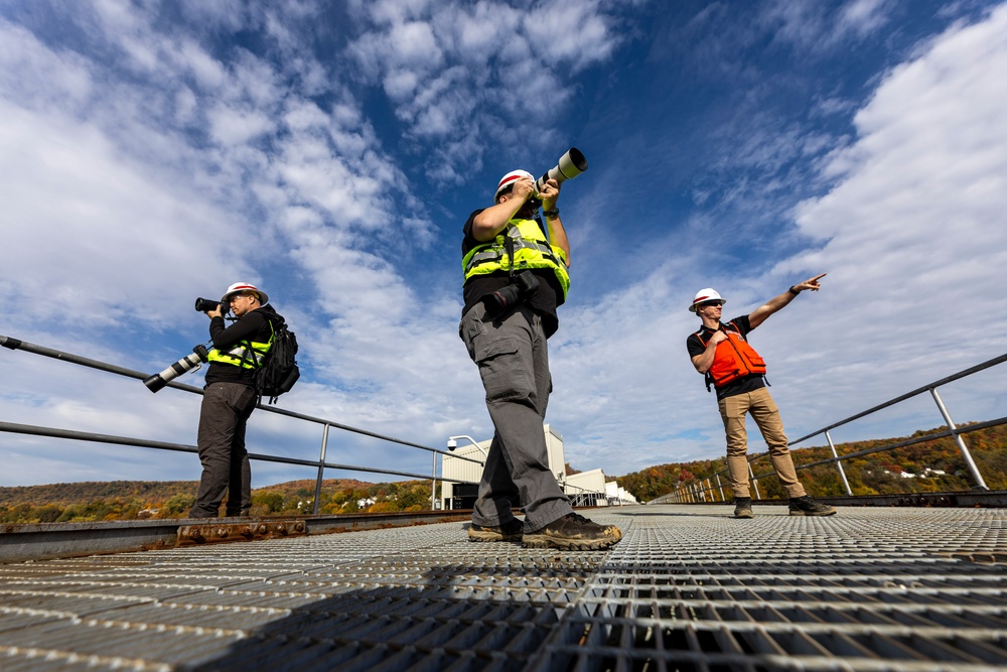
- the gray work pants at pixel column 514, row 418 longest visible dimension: 0.80 m
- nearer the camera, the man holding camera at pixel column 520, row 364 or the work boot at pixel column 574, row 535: the work boot
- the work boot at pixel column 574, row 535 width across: 0.12 m
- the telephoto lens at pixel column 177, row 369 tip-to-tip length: 0.39 m
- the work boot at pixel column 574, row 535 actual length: 0.31 m
